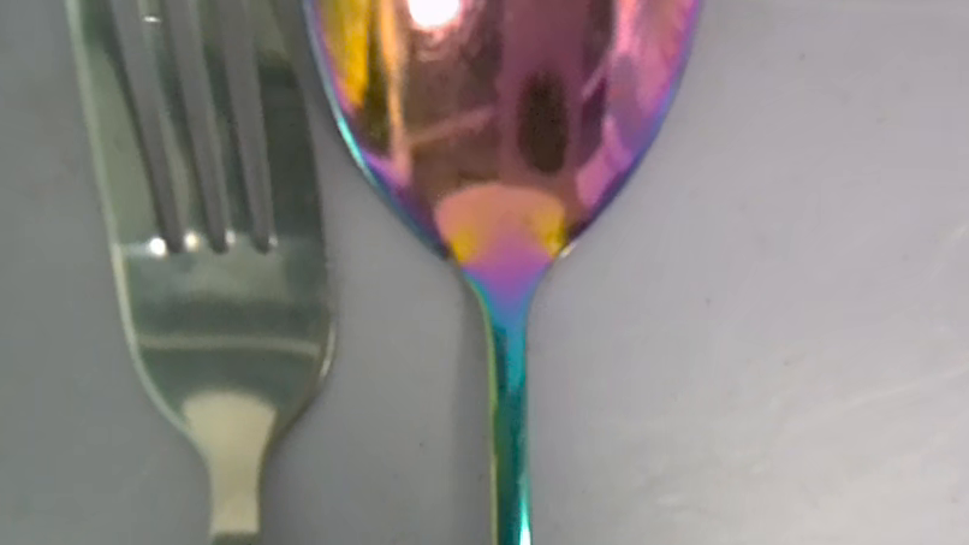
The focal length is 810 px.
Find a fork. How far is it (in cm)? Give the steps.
Pixel: (220, 255)
Opposite edges: (151, 395), (326, 365)
Span in the image = sqrt((326 - 151)**2 + (395 - 365)**2) = 178 px
Real span ~ 2.0 cm
Depth = focal length * real span / span in the image = 810 * 2.0 / 178 = 9.1 cm
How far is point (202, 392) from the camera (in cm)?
9.2
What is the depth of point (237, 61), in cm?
8.6
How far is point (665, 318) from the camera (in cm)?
9.6
